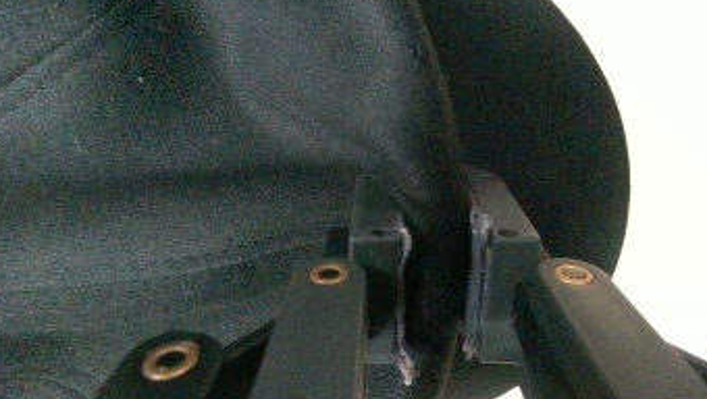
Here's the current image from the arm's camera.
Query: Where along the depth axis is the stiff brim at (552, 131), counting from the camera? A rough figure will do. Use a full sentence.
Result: Relative to the camera, the stiff brim at (552, 131) sits at a depth of 12 cm.
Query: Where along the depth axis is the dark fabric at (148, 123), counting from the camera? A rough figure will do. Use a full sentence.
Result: Relative to the camera, the dark fabric at (148, 123) sits at a depth of 14 cm.
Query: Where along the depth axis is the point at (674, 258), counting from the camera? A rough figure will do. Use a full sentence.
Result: Relative to the camera, the point at (674, 258) sits at a depth of 24 cm.
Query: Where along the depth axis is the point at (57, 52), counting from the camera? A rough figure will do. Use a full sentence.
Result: Relative to the camera, the point at (57, 52) sits at a depth of 13 cm.
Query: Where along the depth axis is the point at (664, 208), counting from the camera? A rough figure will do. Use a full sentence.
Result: Relative to the camera, the point at (664, 208) sits at a depth of 24 cm.
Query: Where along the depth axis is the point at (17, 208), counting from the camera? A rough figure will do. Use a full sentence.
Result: Relative to the camera, the point at (17, 208) sits at a depth of 15 cm.
